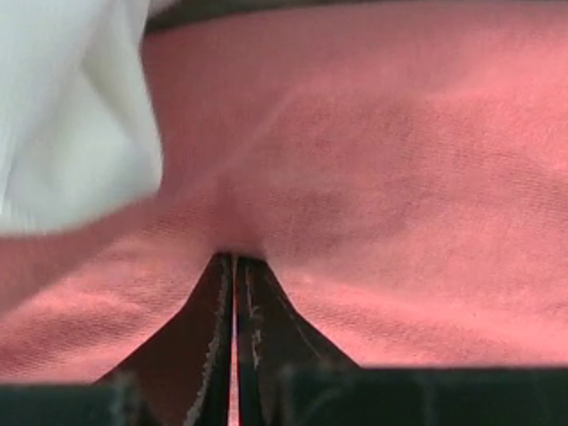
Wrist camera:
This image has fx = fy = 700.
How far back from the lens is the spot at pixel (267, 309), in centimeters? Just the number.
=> 10.9
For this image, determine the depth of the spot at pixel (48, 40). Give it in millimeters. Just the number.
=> 75
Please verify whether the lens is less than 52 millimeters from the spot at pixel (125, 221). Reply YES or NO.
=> NO
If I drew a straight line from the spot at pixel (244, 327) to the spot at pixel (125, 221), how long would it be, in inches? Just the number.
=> 1.5
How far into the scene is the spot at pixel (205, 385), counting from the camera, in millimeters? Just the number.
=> 79
